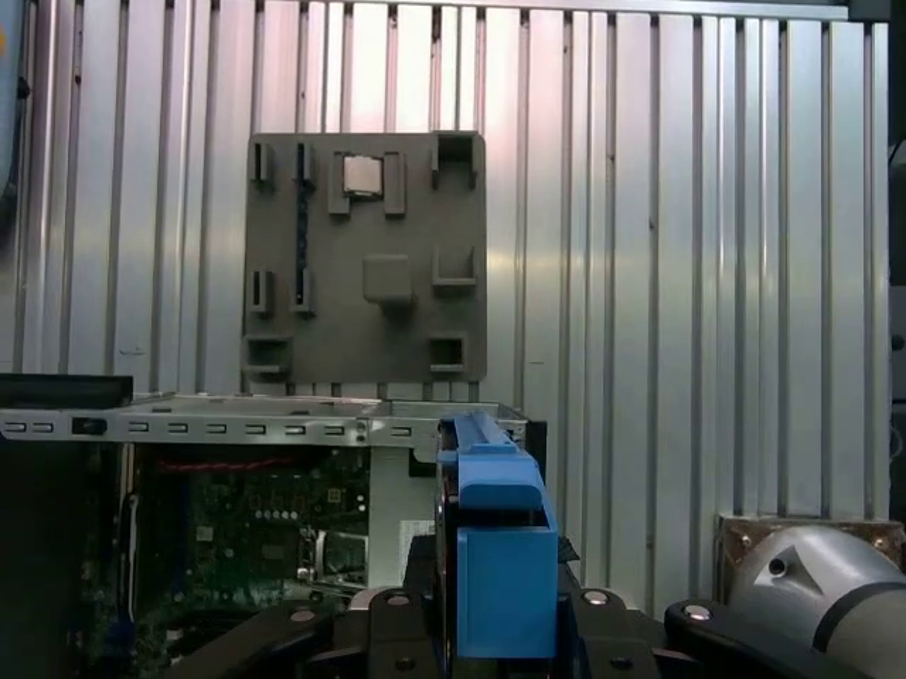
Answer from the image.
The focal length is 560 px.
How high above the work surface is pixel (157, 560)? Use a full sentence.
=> Measured up from the work surface, pixel (157, 560) is at 0.065m.
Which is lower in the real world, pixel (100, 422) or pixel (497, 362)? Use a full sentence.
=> Of pixel (100, 422) and pixel (497, 362), pixel (497, 362) is lower.
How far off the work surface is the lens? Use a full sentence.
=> The lens's height over the work surface is 0.496m.
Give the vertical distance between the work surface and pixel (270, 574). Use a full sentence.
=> Measured up from the work surface, pixel (270, 574) is at 0.019m.
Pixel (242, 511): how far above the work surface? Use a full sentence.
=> Relative to the work surface, the height of pixel (242, 511) is 0.019m.
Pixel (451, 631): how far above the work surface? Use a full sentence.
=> Pixel (451, 631) is 0.378m above the work surface.
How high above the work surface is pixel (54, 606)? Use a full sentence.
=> Pixel (54, 606) is 0.049m above the work surface.
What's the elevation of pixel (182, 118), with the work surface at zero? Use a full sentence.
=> Relative to the work surface, the height of pixel (182, 118) is 0.000m.
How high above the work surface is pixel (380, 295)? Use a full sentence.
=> Measured up from the work surface, pixel (380, 295) is at 0.147m.
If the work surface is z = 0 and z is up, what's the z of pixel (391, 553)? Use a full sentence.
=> Relative to the work surface, the height of pixel (391, 553) is 0.159m.
